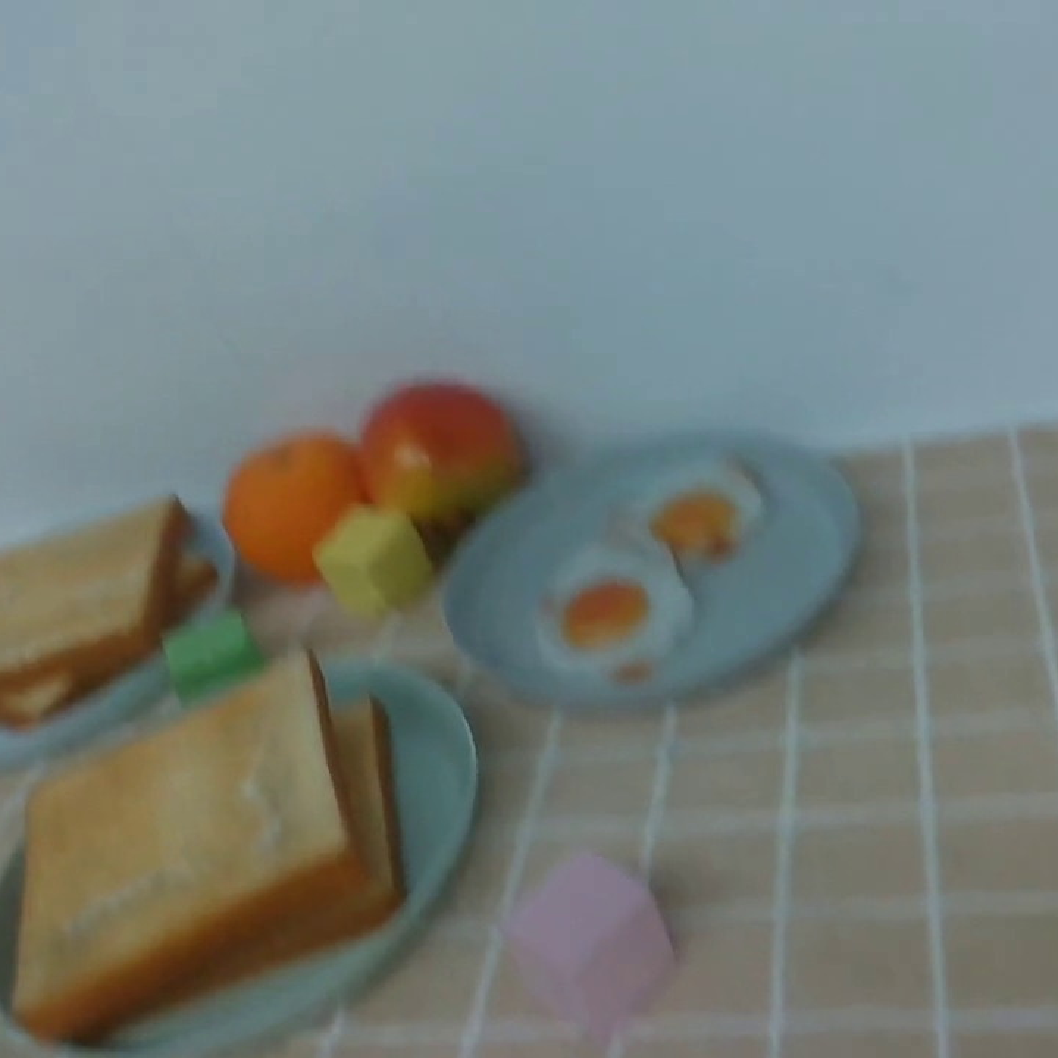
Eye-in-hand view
Pushed sideways the short way to the frame's border, which border does the plate at (x=764, y=592) hit, left or right?
right
Tapping the yellow block at (x=372, y=556) on its left side as the camera sees it: will that move the yellow block at (x=372, y=556) away from the pink block at (x=588, y=935)?
no
After a left-right flip of the image, is the yellow block at (x=372, y=556) to the left or right of the pink block at (x=588, y=935)?
right
Of the yellow block at (x=372, y=556) and the pink block at (x=588, y=935), is the yellow block at (x=372, y=556) the one that isn't nearer the camera?
yes
